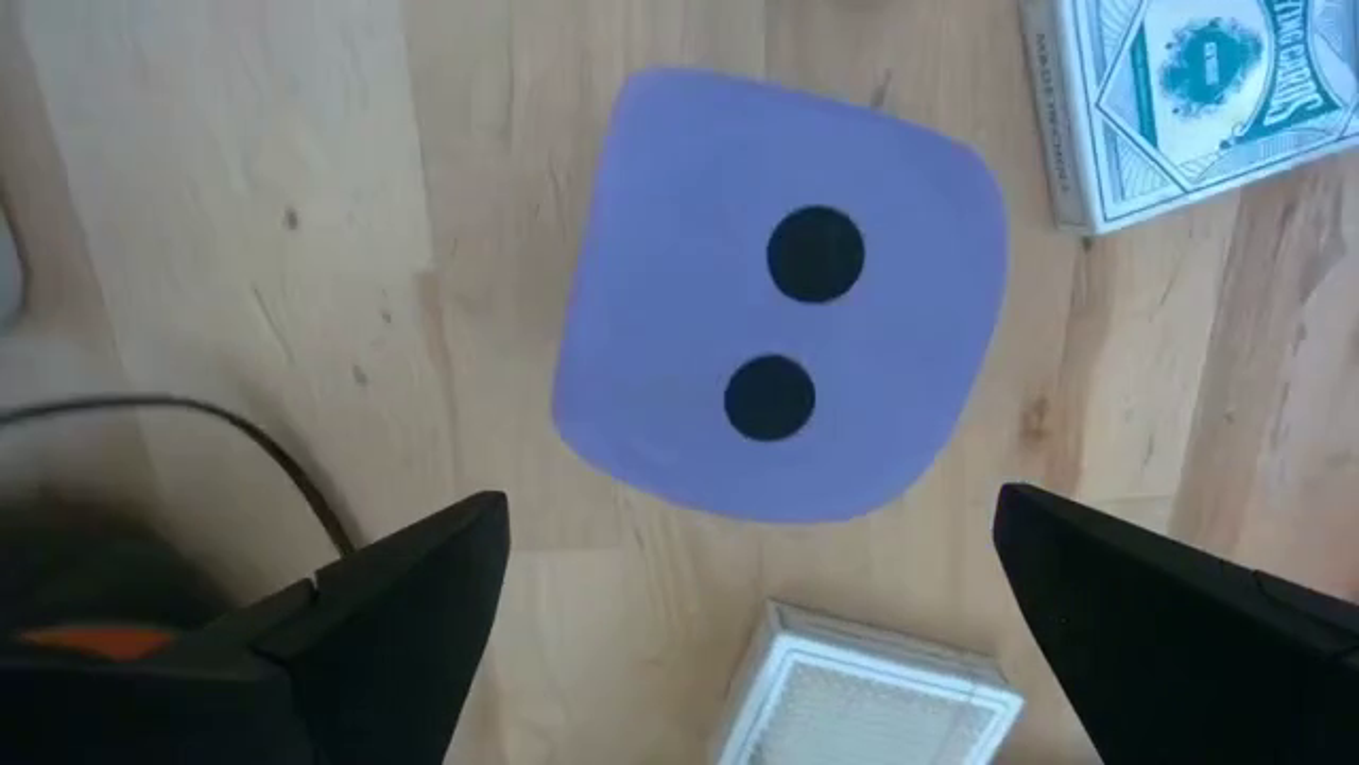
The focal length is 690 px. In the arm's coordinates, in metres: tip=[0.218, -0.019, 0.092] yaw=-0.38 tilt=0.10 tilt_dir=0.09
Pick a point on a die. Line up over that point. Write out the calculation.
Die: at (780, 292)
Spot straight below the gripper: (729, 457)
Gap right in the image ≈ 0.008 m
Gap up in the image ≈ 0.031 m
Image right, in the arm's axes = (cos(yaw), sin(yaw)) = (cos(-0.38), sin(-0.38)) = (0.929, -0.371)
Image up, in the arm's axes = (-sin(yaw), cos(yaw)) = (0.371, 0.929)
Move = gap right * image right + gap up * image up = 0.008 * (0.929, -0.371) + 0.031 * (0.371, 0.929) = (0.019, 0.026) m
Goal = tip + move = (0.218, -0.019) + (0.019, 0.026) = (0.237, 0.007) m
Distance to move = sqrt(0.019^2 + 0.026^2) = 0.032 m
Lined up to begin with (within 0.02 m)? 0.032 >= 0.02, so no
